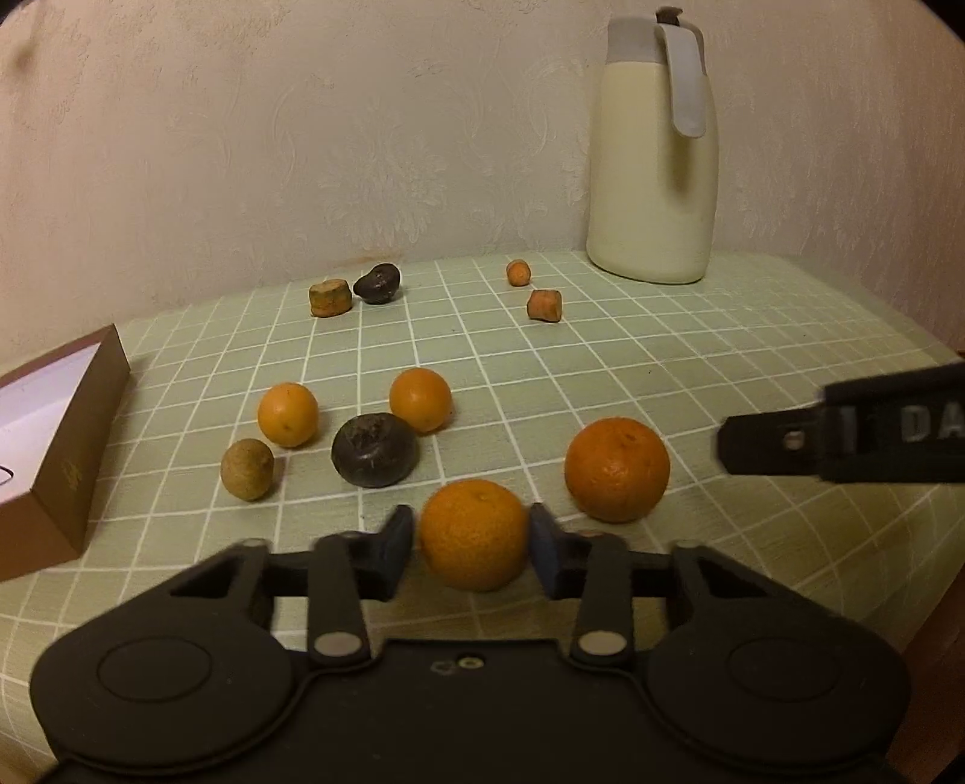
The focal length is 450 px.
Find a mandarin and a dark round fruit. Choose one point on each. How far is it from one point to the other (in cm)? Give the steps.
Mandarin: at (474, 533), depth ≈ 12.6 cm
Dark round fruit: at (374, 450), depth ≈ 18.9 cm
Difference across the image ≈ 4.6 cm
Depth difference = 18.9 - 12.6 = 6.3 cm
Straight-line distance = √(difference across the image² + depth difference²) = √(4.6² + 6.3²) = 7.8 cm
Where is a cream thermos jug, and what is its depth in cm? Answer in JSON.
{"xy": [654, 162], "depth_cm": 32.9}
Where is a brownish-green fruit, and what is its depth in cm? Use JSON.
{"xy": [247, 469], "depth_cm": 17.9}
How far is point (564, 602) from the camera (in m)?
0.146
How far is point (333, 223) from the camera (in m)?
0.431
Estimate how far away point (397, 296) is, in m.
0.380
